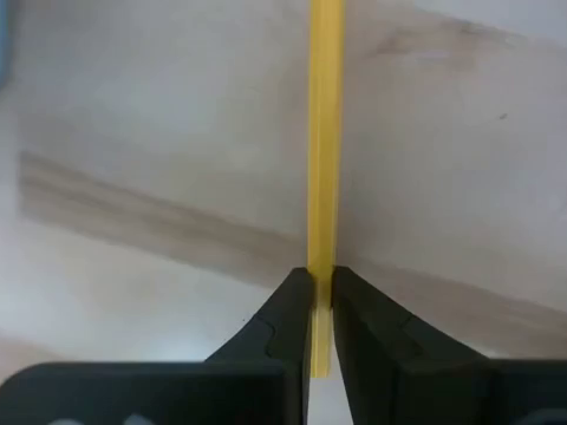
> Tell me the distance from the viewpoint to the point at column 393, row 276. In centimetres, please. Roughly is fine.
Its depth is about 12 centimetres.
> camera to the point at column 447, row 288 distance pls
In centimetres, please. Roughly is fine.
Estimated at 11 centimetres.
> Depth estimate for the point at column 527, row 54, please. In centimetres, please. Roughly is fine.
That's 9 centimetres.
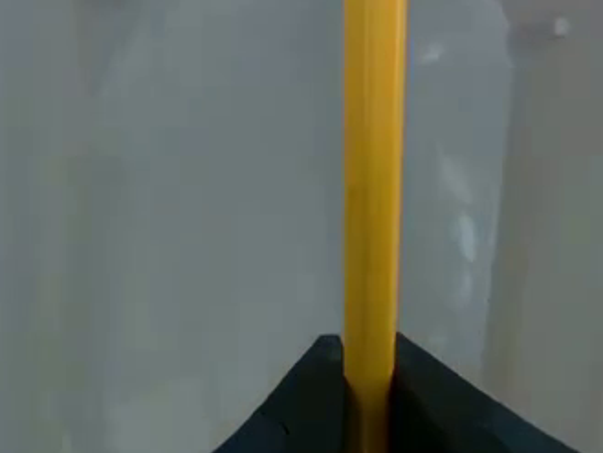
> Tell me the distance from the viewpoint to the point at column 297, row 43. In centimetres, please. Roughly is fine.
Its depth is about 16 centimetres.
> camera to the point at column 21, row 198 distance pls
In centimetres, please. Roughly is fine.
Estimated at 14 centimetres.
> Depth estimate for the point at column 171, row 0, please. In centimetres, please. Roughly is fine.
That's 15 centimetres.
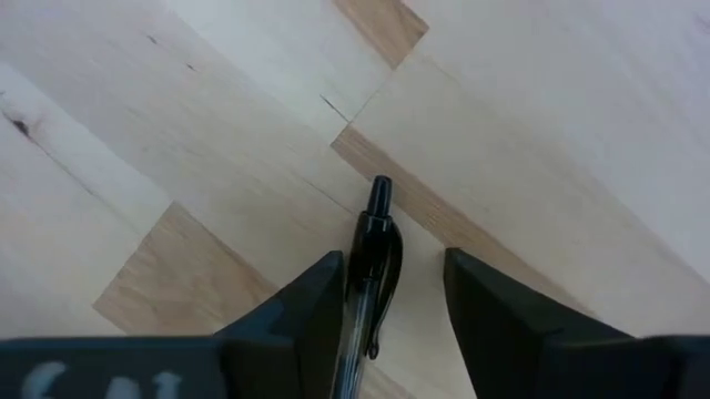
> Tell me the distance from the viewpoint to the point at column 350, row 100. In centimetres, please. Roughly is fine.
Its depth is about 10 centimetres.
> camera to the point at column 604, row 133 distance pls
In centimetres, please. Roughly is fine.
Estimated at 10 centimetres.
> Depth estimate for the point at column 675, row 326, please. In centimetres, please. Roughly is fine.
That's 10 centimetres.
